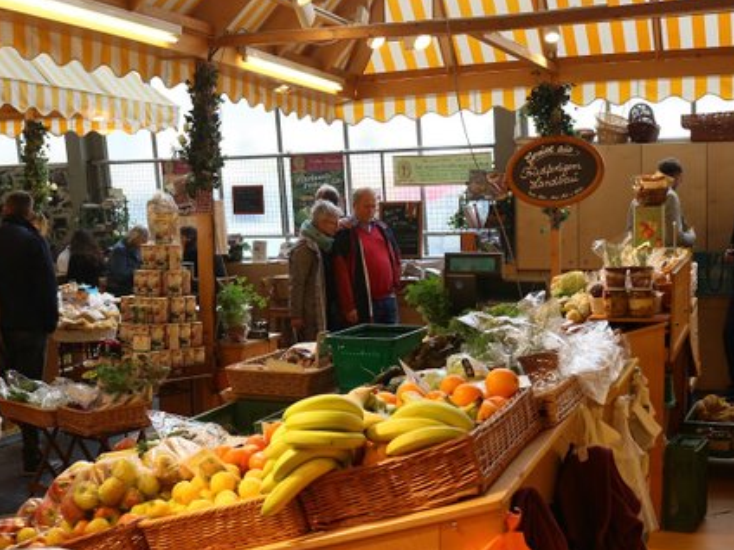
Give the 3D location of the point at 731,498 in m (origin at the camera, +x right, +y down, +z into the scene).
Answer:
(2.06, 1.27, 5.79)

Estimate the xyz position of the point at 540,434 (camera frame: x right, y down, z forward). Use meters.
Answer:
(0.51, 0.47, 3.00)

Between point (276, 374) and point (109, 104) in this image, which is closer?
point (276, 374)

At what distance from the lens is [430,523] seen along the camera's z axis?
248 cm

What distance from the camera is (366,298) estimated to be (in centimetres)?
723

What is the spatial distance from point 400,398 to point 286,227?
1065 cm

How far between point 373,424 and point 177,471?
0.67 m

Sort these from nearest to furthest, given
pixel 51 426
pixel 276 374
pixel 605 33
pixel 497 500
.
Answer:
pixel 497 500 < pixel 276 374 < pixel 51 426 < pixel 605 33

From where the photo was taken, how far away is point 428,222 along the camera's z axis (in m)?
12.6

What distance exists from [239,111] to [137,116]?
4.28m

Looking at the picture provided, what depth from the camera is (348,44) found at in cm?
831

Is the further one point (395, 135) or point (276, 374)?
point (395, 135)

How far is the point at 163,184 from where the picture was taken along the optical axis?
14.3 m

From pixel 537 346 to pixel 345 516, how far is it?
47.2 inches

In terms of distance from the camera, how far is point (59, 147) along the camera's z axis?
15556 millimetres

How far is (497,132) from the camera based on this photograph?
39.1ft

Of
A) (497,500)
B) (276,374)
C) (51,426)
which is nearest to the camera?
(497,500)

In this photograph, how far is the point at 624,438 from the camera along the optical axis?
371 centimetres

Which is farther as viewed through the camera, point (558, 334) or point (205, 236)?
point (205, 236)

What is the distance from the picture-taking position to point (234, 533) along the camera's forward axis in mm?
2650

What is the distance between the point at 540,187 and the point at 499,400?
338 cm

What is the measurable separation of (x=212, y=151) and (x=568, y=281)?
8.22ft

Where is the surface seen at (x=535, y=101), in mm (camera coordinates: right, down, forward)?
(1263, -1302, 7681)
